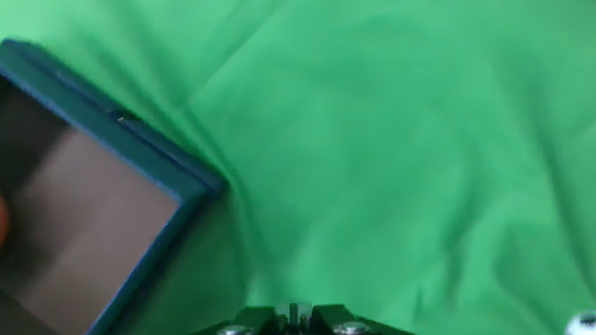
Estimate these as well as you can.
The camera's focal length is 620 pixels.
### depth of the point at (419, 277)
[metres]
0.390

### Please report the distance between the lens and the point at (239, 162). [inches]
15.9

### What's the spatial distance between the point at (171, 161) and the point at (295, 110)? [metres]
0.084

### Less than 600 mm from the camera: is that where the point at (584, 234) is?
yes

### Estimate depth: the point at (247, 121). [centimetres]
40.2

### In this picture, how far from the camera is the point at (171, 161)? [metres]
0.382

